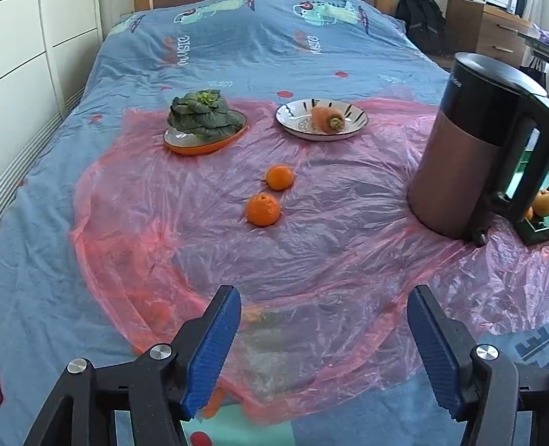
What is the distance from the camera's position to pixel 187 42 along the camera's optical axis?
40.90 inches

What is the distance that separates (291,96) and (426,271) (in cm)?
56.1

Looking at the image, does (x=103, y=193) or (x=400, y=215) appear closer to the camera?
(x=400, y=215)

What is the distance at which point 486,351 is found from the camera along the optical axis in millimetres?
66

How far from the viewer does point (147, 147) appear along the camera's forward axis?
571 millimetres

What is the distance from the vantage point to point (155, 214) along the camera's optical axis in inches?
16.76

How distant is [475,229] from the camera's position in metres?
0.359

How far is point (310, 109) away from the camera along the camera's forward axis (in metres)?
0.687

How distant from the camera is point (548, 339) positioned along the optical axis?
0.239m

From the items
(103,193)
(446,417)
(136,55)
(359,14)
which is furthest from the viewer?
(359,14)

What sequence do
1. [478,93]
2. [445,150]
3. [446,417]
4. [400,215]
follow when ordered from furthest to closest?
[400,215], [445,150], [478,93], [446,417]

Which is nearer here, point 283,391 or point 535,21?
point 283,391

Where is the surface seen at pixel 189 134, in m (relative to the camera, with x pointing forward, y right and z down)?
(0.577, -0.172, -0.172)

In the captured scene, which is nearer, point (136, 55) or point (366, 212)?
point (366, 212)

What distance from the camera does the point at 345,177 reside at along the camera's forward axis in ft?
1.522

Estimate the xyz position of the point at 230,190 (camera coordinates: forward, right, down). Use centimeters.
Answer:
(46.4, -6.8, -4.9)

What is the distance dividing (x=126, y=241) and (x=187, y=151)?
0.222 meters

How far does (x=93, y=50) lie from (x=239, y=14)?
1011 mm

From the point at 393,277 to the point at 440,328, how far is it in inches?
10.71

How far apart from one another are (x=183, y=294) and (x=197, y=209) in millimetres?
142

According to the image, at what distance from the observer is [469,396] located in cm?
5.7

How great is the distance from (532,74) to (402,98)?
55.42 inches

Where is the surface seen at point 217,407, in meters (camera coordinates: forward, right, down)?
(0.249, -0.060, 0.173)
